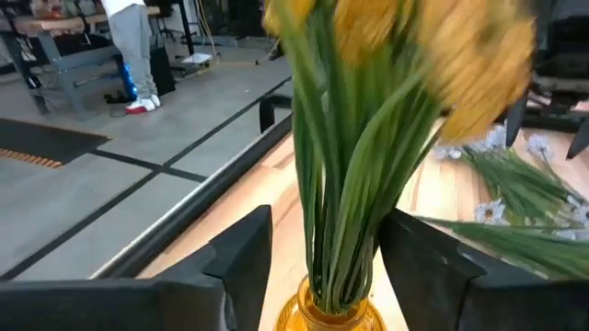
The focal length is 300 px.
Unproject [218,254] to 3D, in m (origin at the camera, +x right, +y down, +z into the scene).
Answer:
(-0.018, 0.020, 0.069)

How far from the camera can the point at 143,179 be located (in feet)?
6.46

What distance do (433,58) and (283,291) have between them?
26.7cm

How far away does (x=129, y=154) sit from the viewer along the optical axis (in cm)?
227.0

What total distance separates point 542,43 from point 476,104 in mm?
330

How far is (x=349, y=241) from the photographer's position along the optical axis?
10.0 cm

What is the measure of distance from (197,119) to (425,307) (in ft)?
9.56

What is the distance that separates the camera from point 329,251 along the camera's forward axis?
11.0 cm

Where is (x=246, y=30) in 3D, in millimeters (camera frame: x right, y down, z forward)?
(-830, -2233, 4813)

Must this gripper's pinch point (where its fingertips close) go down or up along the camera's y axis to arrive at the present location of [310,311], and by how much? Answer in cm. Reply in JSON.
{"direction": "down", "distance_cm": 4.6}

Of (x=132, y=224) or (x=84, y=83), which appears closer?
(x=132, y=224)

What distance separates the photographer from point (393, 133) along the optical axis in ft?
0.27

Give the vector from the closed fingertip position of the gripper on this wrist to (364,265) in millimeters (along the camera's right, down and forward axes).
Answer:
(15, 18, 3)

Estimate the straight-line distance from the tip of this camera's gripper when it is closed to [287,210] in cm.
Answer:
28.1

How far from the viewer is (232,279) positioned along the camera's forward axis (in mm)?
63

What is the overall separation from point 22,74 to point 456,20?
3909 mm

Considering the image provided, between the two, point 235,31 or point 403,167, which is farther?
point 235,31

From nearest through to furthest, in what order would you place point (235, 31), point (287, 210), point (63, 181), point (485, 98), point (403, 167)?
point (485, 98), point (403, 167), point (287, 210), point (63, 181), point (235, 31)

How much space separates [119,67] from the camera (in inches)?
120.63

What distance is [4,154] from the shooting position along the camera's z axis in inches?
91.08

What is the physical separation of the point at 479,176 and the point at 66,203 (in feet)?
7.04

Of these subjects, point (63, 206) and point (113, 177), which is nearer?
point (63, 206)

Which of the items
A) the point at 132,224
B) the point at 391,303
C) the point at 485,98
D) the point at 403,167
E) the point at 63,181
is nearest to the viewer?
the point at 485,98

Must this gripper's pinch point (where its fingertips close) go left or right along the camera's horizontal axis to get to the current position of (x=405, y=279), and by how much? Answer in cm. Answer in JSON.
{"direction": "right", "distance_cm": 2.0}

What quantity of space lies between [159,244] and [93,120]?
3.10 meters

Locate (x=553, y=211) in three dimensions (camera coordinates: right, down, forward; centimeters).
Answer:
(29.9, 5.0, 34.4)

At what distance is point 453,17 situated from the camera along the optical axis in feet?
0.20
